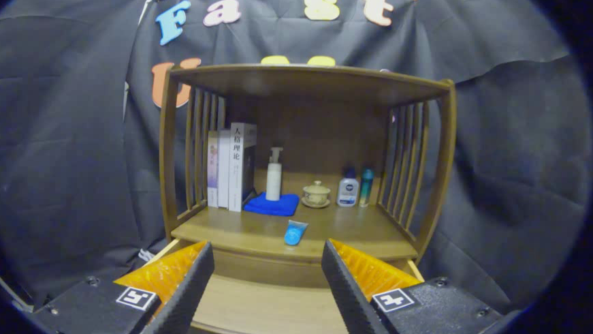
Range to the small blue tube at 296,232?
I'd say 0.430 m.

Camera-to-countertop stand upright books at 232,168 range?
It's about 0.552 m away.

Tell me: the folded blue cloth at 271,204 or the wooden cabinet at 308,88, which is nearer the camera?
Looks like the wooden cabinet.

What is the depth value of the white pump bottle at 274,174?
Maybe 0.664 m.

Estimate the camera's range to the small lidded cup at 316,193.
It's 0.636 m away.

What is the Euclidean distance between the spot at pixel 259,281 and the small lidded cup at 316,193?
About 0.324 m, straight-line.

